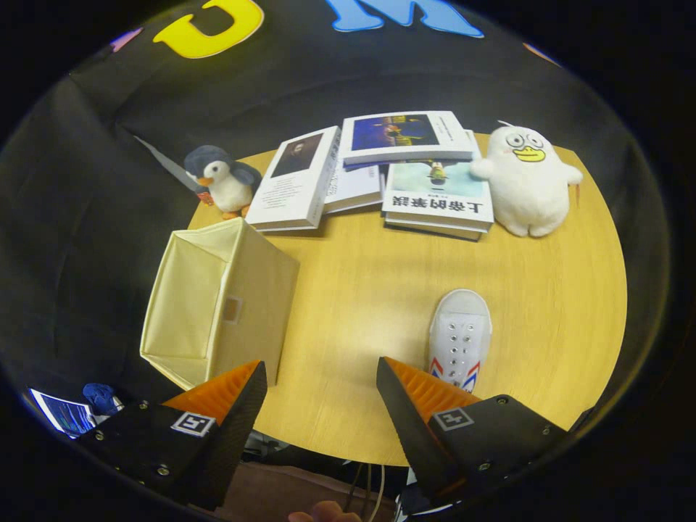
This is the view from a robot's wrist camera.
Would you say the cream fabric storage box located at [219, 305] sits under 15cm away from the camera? No.
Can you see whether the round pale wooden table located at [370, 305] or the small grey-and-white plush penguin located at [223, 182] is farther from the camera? The small grey-and-white plush penguin.
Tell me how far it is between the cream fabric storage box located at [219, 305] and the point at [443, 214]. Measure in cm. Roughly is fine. About 32cm.
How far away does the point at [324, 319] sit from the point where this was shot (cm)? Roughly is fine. About 38cm.
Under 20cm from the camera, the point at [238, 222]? No.
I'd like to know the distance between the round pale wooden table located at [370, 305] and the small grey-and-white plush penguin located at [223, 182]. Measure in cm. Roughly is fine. About 42cm.
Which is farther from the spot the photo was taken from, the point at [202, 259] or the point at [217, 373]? The point at [202, 259].
